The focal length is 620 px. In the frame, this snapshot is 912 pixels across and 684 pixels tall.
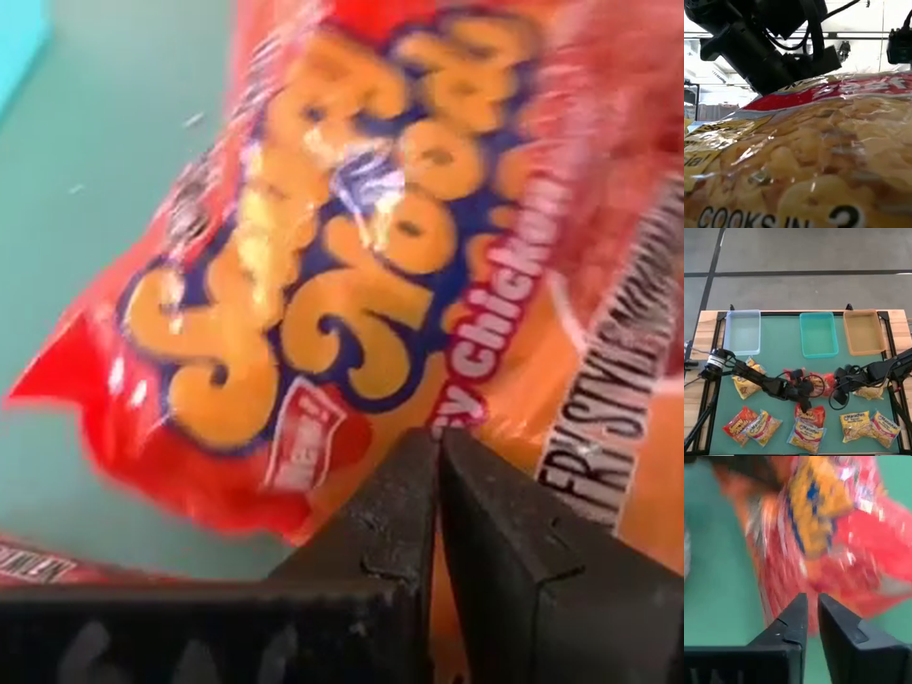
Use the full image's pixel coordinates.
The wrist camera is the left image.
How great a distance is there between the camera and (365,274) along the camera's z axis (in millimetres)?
100

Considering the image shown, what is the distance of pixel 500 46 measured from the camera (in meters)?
0.105

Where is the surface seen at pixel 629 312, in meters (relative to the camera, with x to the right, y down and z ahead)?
(0.047, -0.005, 0.097)

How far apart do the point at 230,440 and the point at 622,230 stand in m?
0.074

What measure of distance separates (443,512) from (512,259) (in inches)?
1.62

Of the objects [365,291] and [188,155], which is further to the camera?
[188,155]

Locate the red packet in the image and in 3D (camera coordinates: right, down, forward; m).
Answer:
[394, 247], at (0.009, -0.015, 0.100)

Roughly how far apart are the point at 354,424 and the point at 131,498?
0.202 ft

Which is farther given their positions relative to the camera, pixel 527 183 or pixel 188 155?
pixel 188 155

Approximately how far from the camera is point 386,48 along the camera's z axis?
10.7 cm

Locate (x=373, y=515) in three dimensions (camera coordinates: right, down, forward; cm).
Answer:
(0.4, 2.0, 7.2)

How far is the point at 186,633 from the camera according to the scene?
1.43 inches

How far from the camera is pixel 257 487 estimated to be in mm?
105

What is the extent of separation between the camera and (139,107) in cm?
18.7

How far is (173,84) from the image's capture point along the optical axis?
0.187m

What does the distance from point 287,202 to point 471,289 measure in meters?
0.034

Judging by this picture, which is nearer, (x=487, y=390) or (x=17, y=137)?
(x=487, y=390)

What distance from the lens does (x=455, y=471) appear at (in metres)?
0.086
